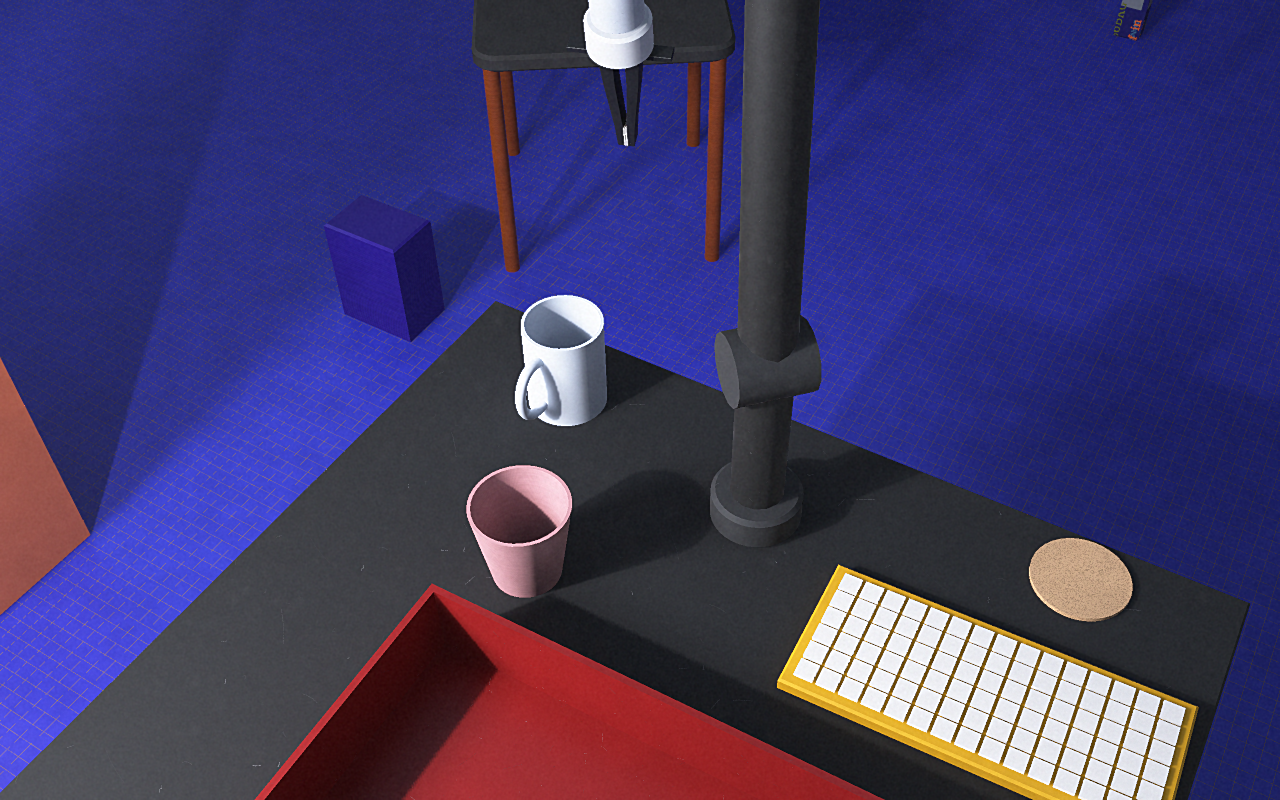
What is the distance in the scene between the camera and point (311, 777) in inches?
37.25

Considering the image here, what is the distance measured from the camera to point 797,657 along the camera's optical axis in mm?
1043

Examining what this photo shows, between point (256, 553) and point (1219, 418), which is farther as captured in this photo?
point (1219, 418)

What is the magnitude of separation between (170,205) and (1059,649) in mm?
2100

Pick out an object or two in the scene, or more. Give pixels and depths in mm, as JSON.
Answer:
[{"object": "keyboard", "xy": [986, 697], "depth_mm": 1011}, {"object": "cup", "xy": [520, 519], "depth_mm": 1126}]

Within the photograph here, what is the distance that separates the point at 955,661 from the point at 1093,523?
3.495ft

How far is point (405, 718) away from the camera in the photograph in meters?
1.021

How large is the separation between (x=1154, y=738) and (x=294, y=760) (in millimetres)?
643

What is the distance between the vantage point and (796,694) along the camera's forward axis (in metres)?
1.030

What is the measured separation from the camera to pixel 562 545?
1.074m

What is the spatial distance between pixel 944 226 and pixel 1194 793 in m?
1.202

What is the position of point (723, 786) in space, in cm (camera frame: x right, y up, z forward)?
(6.3, -29.2, 97.7)

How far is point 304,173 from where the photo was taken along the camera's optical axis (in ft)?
8.776

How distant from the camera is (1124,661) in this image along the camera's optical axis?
1.052 meters

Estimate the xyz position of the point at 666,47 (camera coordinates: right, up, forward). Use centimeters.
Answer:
(2.6, 34.2, 125.1)

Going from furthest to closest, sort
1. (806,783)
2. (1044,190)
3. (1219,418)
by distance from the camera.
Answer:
(1044,190) > (1219,418) > (806,783)

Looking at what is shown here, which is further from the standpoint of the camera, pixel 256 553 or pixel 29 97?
pixel 29 97

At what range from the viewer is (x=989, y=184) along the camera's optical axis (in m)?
2.615
